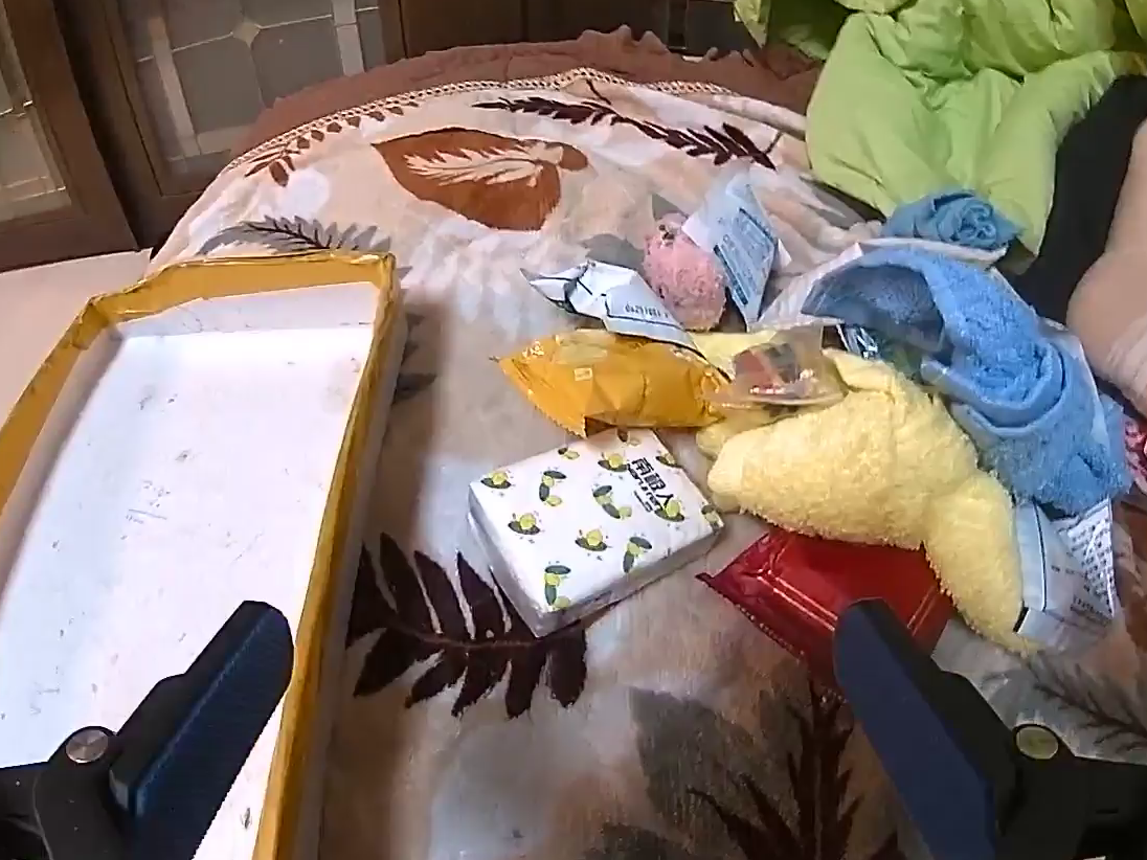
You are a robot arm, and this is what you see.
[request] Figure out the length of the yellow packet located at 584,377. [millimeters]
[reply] About 75 millimetres.
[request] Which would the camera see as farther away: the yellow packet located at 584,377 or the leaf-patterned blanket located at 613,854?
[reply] I'd go with the yellow packet.
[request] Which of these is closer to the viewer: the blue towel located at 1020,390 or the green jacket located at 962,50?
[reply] The closer one is the blue towel.
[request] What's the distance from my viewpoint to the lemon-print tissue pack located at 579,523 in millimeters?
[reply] Somewhere near 207 millimetres.
